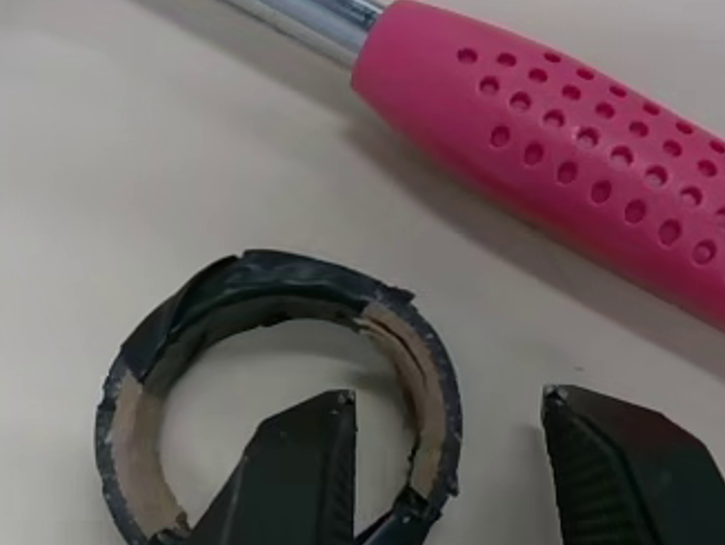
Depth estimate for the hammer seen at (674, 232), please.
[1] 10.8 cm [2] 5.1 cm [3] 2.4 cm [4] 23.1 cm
[1]
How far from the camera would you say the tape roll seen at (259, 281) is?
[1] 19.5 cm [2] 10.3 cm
[2]
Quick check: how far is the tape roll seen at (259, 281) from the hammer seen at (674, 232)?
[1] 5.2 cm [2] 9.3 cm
[1]
